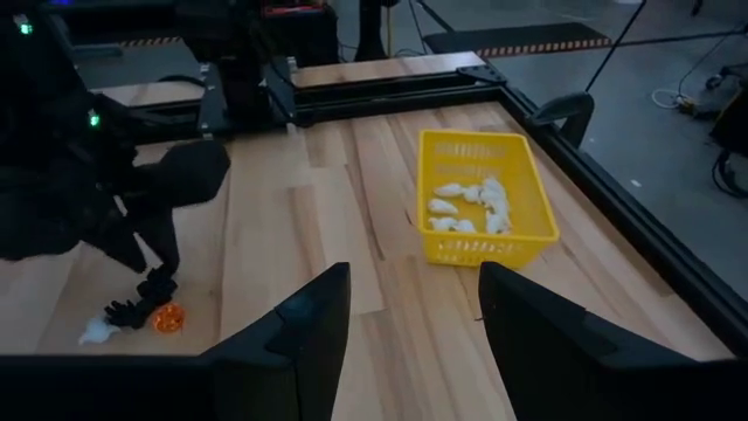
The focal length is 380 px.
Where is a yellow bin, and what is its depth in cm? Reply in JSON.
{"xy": [463, 157], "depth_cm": 41.9}
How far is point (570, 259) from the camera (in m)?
0.36
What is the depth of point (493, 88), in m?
0.56
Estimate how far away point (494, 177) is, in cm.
42.1
